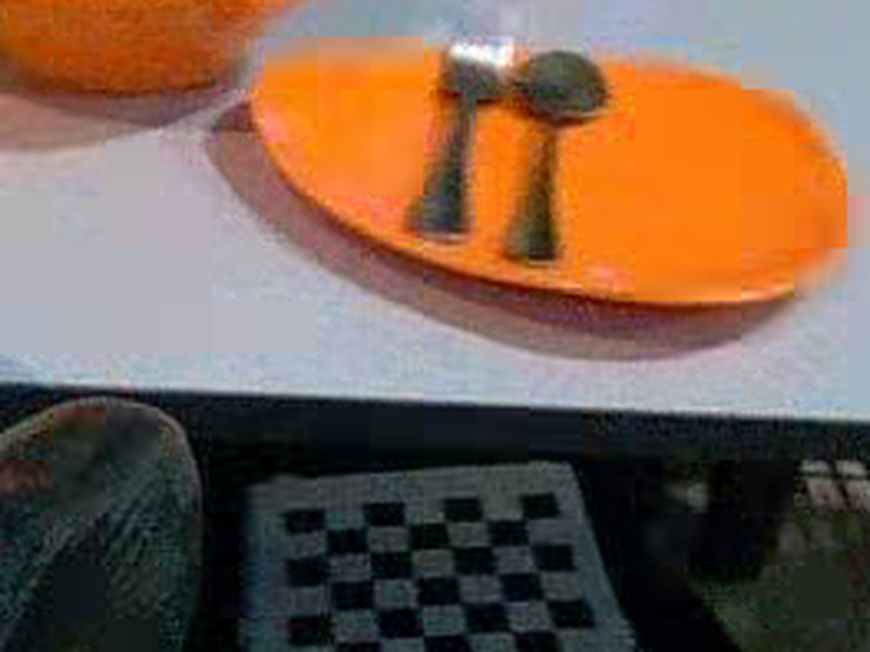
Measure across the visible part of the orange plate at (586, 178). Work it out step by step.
Physical span ≈ 20.4 cm
Edge pixels: (271, 154), (848, 198)
Span in pixels = √((848 − 271)² + (198 − 154)²) = 579 px
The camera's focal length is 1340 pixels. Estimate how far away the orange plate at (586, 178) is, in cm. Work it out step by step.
Depth = focal length × physical span ÷ span in pixels = 1340 × 20.4 ÷ 579 = 47.2 cm
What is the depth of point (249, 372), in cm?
36.6
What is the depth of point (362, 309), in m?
0.401
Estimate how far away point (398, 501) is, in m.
1.048
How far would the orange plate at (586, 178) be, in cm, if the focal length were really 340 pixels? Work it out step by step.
Depth = focal length × physical span ÷ span in pixels = 340 × 20.4 ÷ 579 = 12.0 cm
